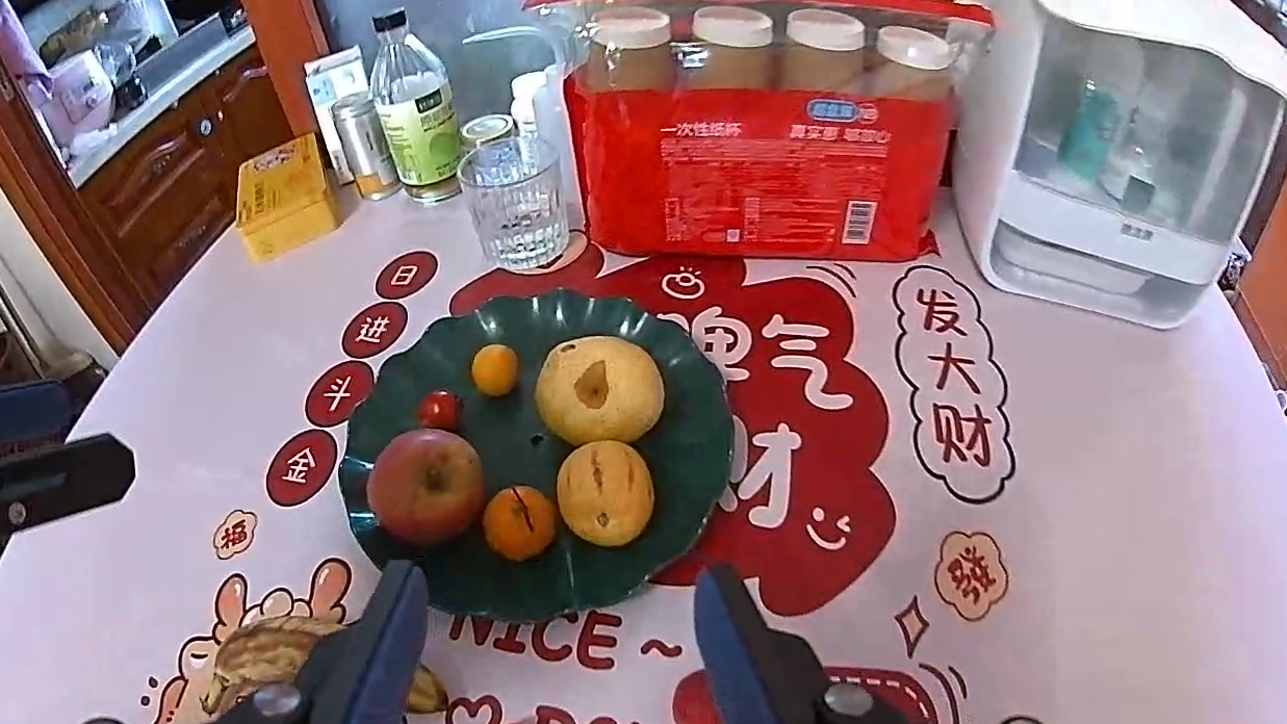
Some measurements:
Of the two objects the red apple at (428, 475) and the plate at (688, 447), which is shorter lengthwise in real life? Answer in JSON. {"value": "red apple"}
The plate at (688, 447) is where the red apple has to end up. Which way does it move, left or right? Answer in JSON. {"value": "right"}
